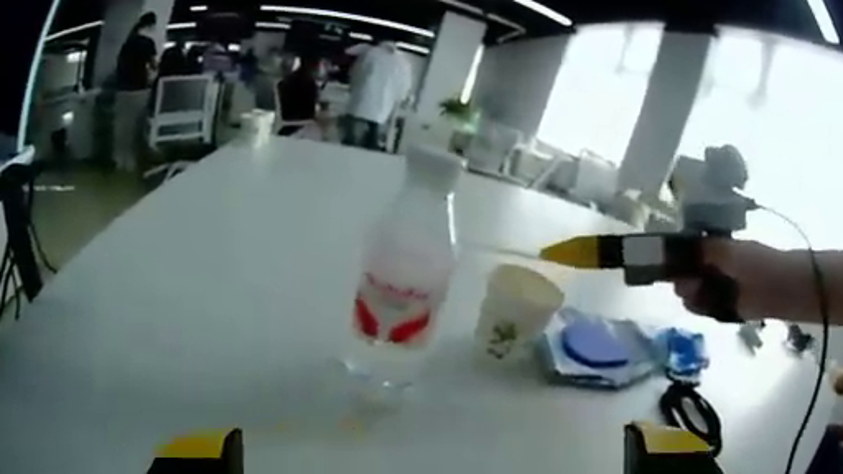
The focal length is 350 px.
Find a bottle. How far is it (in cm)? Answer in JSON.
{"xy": [410, 255], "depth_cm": 18.6}
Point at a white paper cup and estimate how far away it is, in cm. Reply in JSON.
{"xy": [512, 334], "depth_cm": 29.0}
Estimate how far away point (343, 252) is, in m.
0.426
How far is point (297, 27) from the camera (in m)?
2.427
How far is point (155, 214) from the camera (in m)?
0.379
